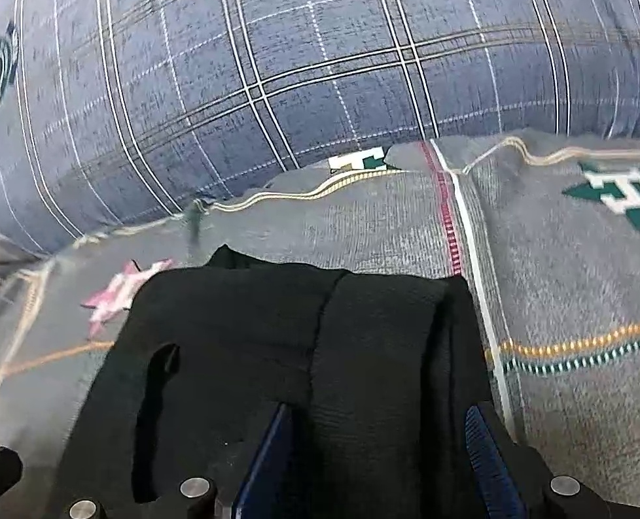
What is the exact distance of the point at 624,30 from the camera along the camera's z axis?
0.306 metres

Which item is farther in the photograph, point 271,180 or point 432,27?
point 271,180

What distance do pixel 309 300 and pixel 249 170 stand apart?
31.8 centimetres

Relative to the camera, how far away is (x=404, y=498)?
9.8cm

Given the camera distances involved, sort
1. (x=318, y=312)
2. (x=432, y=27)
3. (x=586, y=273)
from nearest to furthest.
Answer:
(x=318, y=312) < (x=586, y=273) < (x=432, y=27)

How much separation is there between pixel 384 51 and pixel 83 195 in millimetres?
388

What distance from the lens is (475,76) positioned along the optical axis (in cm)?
35.7

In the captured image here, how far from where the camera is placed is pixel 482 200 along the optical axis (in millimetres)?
238

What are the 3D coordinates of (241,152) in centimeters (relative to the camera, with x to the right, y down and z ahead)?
(-8.6, -11.6, 42.1)

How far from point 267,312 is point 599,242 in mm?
194

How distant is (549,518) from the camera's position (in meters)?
0.058

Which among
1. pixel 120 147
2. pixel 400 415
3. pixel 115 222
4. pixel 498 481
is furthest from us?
pixel 115 222

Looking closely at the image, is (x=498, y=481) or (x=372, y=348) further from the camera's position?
(x=372, y=348)

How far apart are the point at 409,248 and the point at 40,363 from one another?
303 millimetres

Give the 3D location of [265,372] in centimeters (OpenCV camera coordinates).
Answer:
(-1.9, 3.7, 13.0)

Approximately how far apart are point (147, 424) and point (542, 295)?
0.188 metres

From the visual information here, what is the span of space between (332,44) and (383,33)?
52mm

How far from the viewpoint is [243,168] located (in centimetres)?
43.2

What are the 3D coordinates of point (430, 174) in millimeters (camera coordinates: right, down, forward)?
(86, -69, 306)

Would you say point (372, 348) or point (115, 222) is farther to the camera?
point (115, 222)

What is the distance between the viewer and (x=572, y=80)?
13.43 inches

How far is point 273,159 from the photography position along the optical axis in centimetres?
42.6

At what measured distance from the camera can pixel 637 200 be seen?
0.715ft
